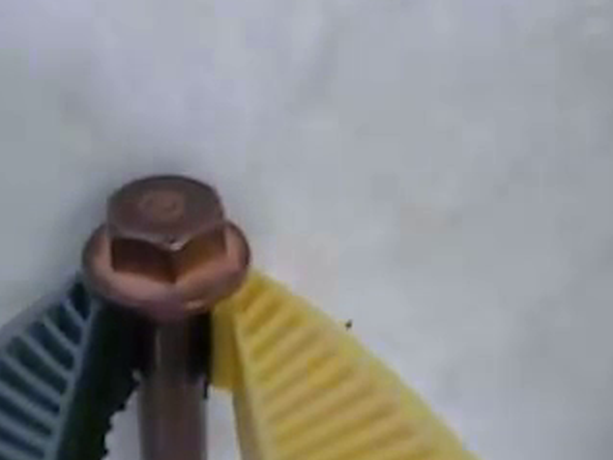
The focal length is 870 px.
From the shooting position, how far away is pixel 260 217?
12.9 cm

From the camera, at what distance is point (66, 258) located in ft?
0.427

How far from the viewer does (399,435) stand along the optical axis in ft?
0.320

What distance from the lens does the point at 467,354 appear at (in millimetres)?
142

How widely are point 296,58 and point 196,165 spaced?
0.070 ft

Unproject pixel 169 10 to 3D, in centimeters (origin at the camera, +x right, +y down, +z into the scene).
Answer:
(-1.8, -2.9, 11.4)

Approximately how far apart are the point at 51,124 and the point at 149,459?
0.165 feet

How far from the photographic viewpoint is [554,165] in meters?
0.128

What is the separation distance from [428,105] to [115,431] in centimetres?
6.8

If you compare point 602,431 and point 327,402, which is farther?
point 602,431

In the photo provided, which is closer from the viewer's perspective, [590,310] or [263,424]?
[263,424]

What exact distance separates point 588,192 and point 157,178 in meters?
0.062

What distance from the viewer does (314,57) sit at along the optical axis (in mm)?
119

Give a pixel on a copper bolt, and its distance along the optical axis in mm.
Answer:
[171, 352], 117 mm

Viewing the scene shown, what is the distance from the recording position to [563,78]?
12.2cm

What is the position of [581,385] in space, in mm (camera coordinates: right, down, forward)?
(43, 24, 145)

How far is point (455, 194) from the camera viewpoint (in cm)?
12.9
